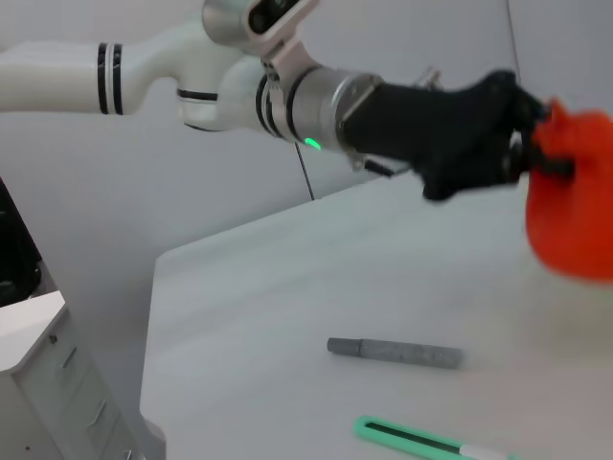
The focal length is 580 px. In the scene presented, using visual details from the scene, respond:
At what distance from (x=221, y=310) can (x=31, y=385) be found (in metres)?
0.834

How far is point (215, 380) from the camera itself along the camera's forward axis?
1.675 feet

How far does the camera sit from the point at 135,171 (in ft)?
2.785

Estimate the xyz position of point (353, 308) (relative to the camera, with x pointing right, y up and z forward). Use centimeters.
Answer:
(3.9, -7.4, 56.1)

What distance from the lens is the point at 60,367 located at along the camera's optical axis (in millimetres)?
1369

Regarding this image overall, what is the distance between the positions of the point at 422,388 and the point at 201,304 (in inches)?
12.66

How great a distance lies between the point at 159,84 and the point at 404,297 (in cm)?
49.1

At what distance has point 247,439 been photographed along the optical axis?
16.72 inches

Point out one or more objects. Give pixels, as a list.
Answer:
- orange (571,217)

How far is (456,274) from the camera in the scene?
1.850 ft

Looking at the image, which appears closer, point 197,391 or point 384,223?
point 197,391

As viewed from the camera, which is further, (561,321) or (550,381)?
(561,321)

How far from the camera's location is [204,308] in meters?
0.657

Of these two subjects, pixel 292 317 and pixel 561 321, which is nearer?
pixel 561 321

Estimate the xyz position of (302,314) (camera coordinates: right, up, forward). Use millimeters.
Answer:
(-11, -83, 577)

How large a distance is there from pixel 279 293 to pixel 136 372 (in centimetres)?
43.1

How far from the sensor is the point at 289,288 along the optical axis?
0.640 meters

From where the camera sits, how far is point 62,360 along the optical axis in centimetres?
138.4
